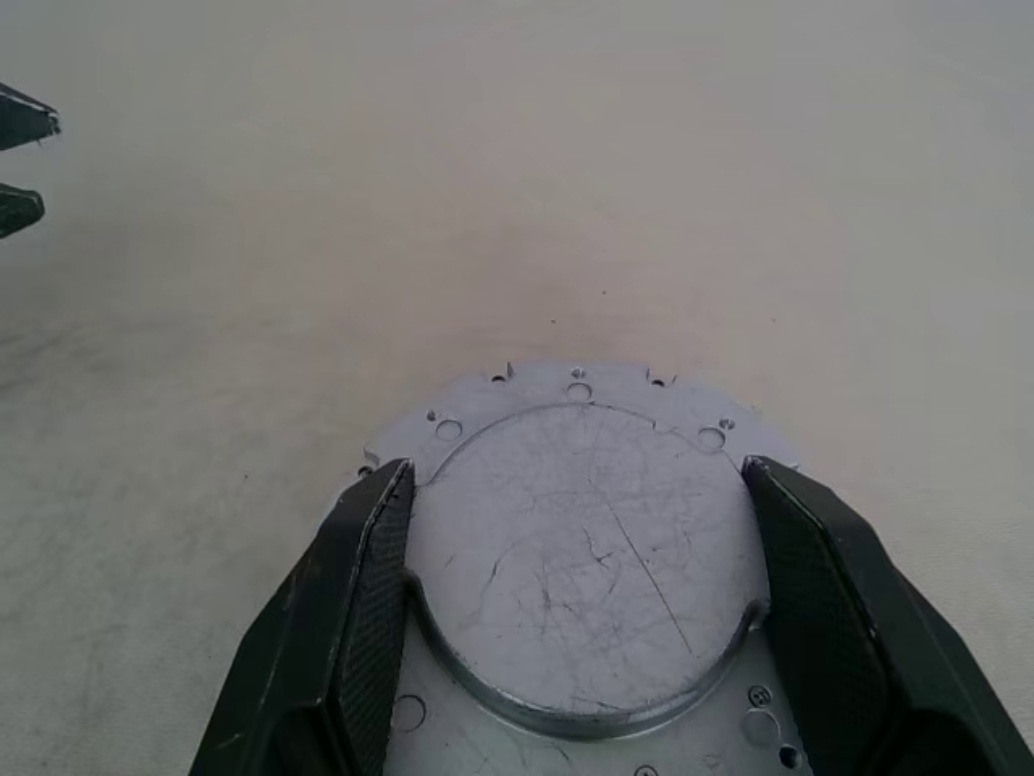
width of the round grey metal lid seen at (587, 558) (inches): 2
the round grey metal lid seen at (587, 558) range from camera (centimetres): 9
